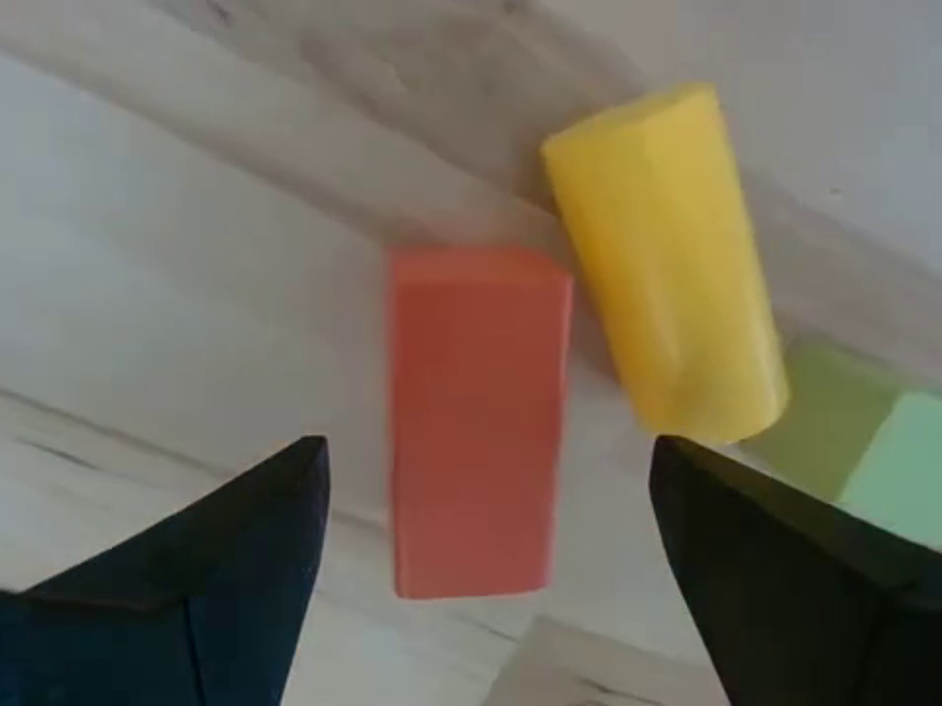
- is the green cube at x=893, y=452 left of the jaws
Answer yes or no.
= no
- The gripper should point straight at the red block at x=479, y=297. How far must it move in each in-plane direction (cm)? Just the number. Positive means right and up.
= [-0.3, +3.0]
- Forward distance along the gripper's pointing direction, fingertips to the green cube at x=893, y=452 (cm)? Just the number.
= 1.3
